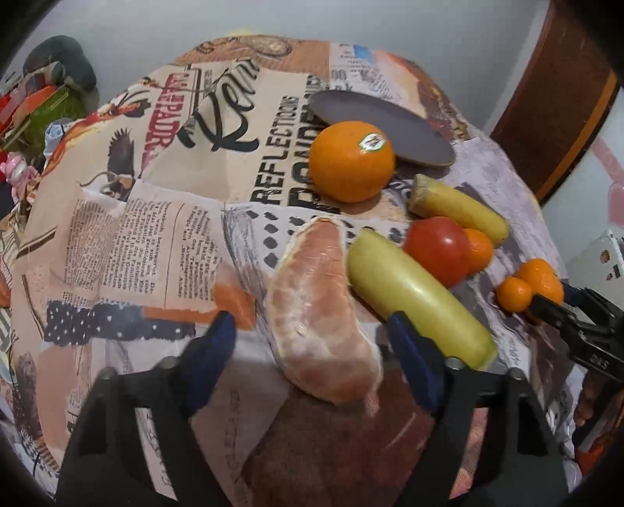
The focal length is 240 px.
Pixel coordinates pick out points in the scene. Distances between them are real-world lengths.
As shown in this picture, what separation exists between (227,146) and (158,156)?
2.77 inches

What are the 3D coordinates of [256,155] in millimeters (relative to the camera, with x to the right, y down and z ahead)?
(-52, -88, 204)

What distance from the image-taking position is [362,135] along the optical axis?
154 millimetres

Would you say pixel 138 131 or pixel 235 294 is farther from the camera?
pixel 138 131

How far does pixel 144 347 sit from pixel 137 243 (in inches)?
2.60

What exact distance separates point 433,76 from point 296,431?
1.88m

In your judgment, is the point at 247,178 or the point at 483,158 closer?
the point at 247,178

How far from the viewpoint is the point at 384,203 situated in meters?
0.20

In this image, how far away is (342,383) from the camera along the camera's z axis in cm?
9.6

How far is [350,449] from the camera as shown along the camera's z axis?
0.09m

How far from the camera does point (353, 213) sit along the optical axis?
0.606 feet

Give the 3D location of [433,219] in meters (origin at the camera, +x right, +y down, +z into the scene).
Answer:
(0.077, -0.020, 0.138)

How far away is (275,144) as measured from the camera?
0.21 m

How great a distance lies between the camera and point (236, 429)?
0.09 metres

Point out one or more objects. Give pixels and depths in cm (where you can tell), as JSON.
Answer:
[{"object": "tomato", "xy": [438, 249], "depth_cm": 12.5}, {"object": "peeled pink citrus segment", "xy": [323, 308], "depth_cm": 10.8}, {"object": "purple plate", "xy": [382, 124]}]

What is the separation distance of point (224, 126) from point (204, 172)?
0.08m

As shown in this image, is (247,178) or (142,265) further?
(247,178)

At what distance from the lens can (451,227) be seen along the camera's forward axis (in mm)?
131
